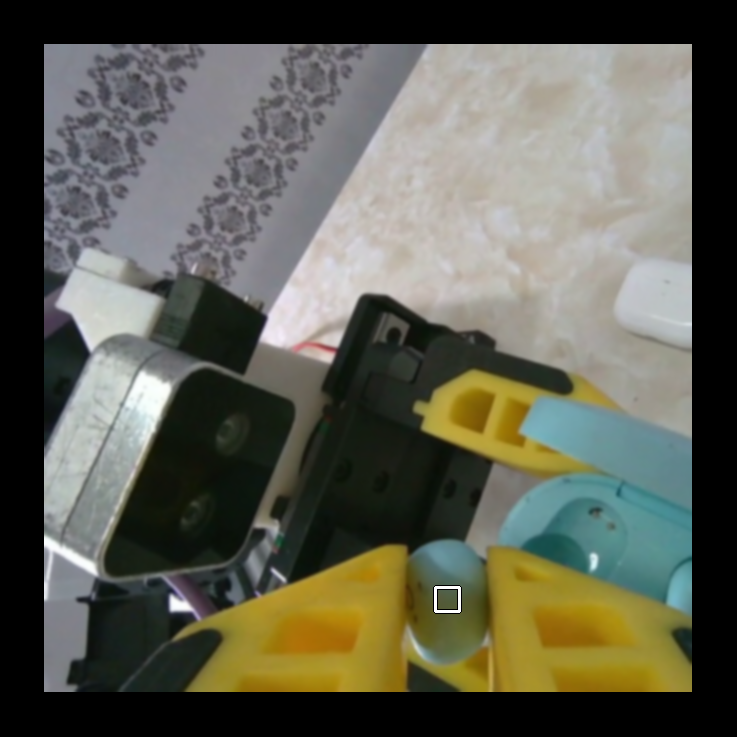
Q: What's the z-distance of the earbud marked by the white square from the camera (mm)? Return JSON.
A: {"answer_mm": 85}
